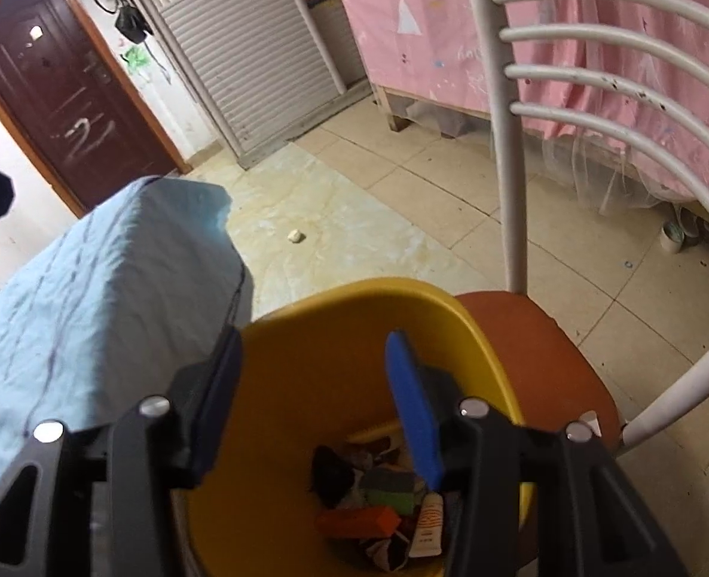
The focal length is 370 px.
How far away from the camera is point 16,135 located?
1.483 metres

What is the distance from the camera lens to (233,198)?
5.947 ft

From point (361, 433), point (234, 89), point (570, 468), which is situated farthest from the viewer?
point (234, 89)

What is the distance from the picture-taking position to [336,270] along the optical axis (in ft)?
4.022

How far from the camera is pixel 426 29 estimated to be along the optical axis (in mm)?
1005

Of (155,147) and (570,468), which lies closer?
(570,468)

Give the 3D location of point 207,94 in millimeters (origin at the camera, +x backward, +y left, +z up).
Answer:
(-1604, 749, 995)

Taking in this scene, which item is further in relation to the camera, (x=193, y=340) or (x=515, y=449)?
(x=193, y=340)

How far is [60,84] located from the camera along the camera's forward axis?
1536 mm

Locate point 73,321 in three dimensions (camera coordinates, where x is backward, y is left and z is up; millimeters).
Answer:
(-171, 164, -24)

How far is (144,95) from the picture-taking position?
1883mm

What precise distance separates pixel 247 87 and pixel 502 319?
1828 mm

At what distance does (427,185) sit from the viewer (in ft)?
4.365

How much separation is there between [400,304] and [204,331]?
151 millimetres

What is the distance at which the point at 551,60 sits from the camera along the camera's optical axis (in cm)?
72.5

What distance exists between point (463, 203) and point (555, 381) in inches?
37.48

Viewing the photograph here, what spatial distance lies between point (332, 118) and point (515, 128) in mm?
1887

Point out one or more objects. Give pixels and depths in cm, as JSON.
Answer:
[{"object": "door", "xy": [63, 83], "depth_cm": 154.4}, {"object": "bin", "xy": [338, 346], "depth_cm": 30.0}]
